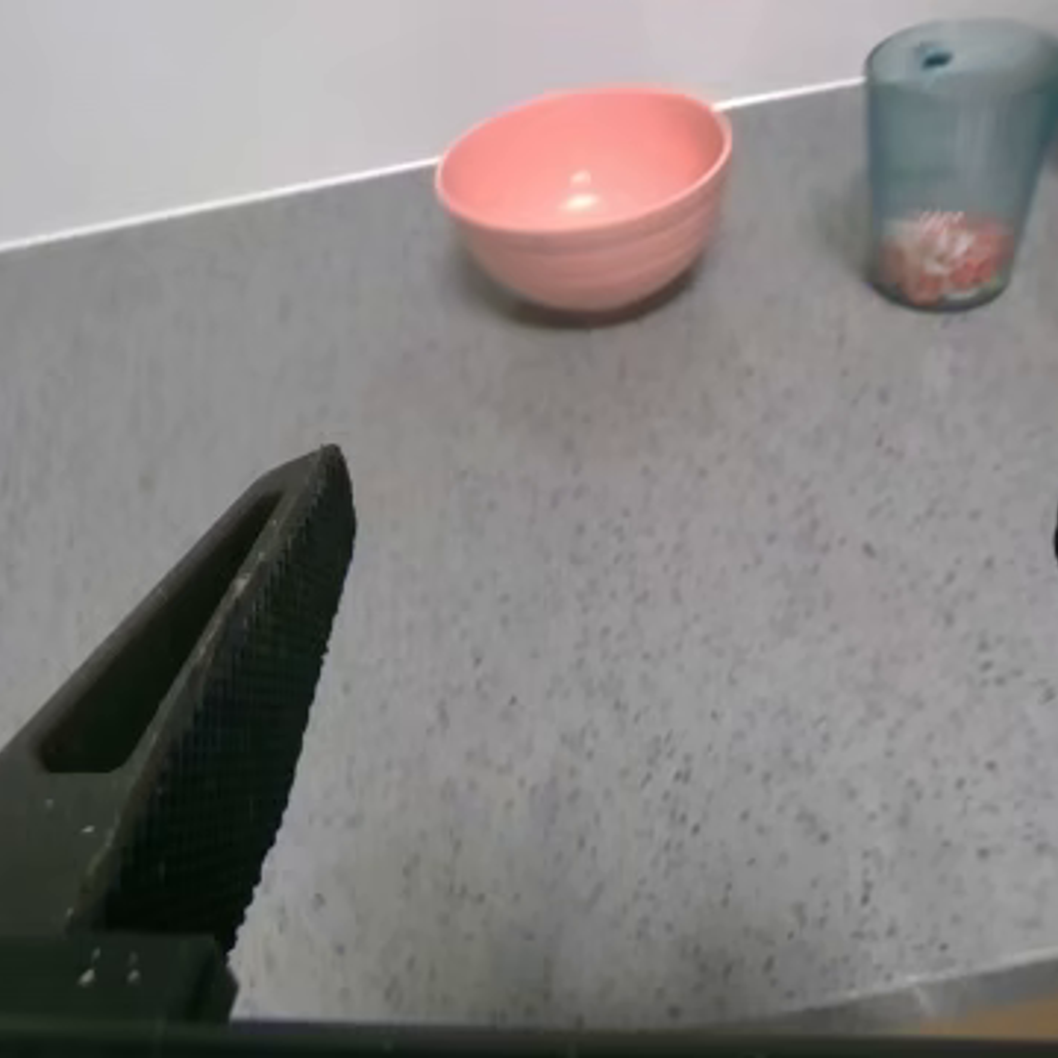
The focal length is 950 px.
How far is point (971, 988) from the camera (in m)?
0.262
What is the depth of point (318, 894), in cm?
30.1
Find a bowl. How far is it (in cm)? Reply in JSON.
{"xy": [583, 195], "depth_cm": 53.2}
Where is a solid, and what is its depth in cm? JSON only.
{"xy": [947, 257], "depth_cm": 43.7}
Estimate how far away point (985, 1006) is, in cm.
26.4
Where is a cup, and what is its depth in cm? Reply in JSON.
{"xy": [965, 168], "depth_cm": 40.3}
